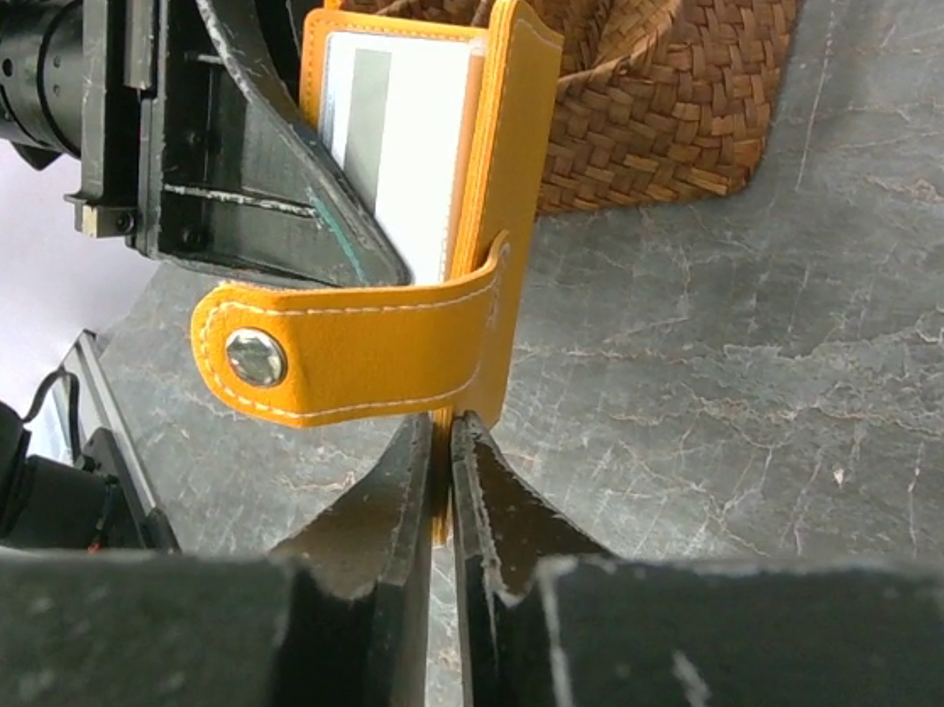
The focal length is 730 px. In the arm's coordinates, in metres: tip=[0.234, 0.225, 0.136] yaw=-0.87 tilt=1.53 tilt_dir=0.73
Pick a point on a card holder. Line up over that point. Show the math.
Card holder: pixel (317, 357)
Where the gripper would land: (704, 579)
Gap right in the image: about 0.014 m, ignoring height (the point only appears left of the landing spot because of the viewpoint)
Gap up in the image: about -0.013 m, ignoring height (the point only appears above the landing spot because of the viewpoint)
Image right, in the arm's axes = (cos(yaw), sin(yaw)) = (cos(-0.87), sin(-0.87)) = (0.645, -0.764)
Image up, in the arm's axes = (-sin(yaw), cos(yaw)) = (0.764, 0.645)
Move = gap right * image right + gap up * image up = 0.014 * (0.645, -0.764) + (-0.013) * (0.764, 0.645) = (-0.001, -0.019) m
Goal = tip + move = (0.234, 0.225) + (-0.001, -0.019) = (0.233, 0.206) m
Length of the move = sqrt((-0.001)^2 + (-0.019)^2) = 0.019 m
Lined up to begin with (within 0.02 m)? 0.019 < 0.02, so yes
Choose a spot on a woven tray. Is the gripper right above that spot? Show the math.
Woven tray: pixel (694, 39)
Where the gripper would land: (704, 579)
Gap right in the image: about 0.060 m
Gap up in the image: about 0.155 m
Image right, in the arm's axes = (cos(yaw), sin(yaw)) = (cos(-0.87), sin(-0.87)) = (0.645, -0.764)
Image up, in the arm's axes = (-sin(yaw), cos(yaw)) = (0.764, 0.645)
Move = gap right * image right + gap up * image up = 0.060 * (0.645, -0.764) + 0.155 * (0.764, 0.645) = (0.157, 0.054) m
Goal = tip + move = (0.234, 0.225) + (0.157, 0.054) = (0.391, 0.279) m
Length of the move = sqrt(0.157^2 + 0.054^2) = 0.166 m
Lined up (within 0.02 m)? 0.166 >= 0.02, so no
